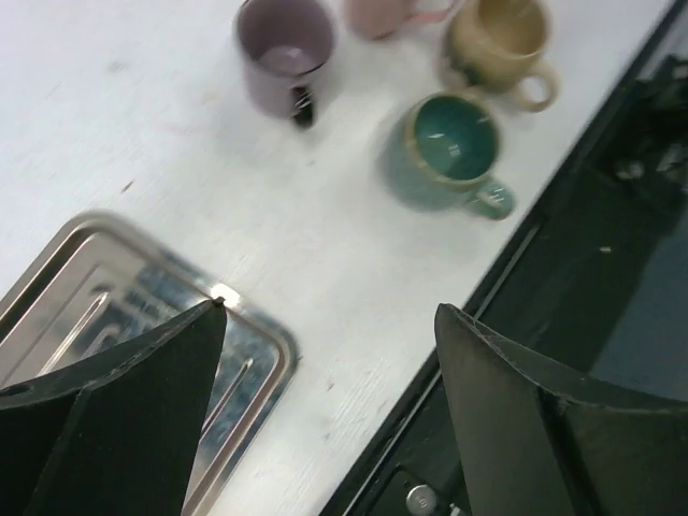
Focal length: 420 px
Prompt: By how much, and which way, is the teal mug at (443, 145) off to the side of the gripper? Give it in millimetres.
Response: 109 mm to the right

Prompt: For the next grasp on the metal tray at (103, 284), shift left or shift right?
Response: left

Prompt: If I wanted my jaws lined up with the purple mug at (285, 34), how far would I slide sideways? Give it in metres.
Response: 0.058 m to the left

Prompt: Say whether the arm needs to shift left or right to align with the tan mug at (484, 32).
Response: right

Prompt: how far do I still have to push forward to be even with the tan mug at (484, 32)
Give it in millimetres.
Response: 382 mm

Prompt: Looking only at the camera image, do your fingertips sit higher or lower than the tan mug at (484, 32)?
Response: lower

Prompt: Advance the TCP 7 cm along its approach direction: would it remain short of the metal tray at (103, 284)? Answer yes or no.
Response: yes

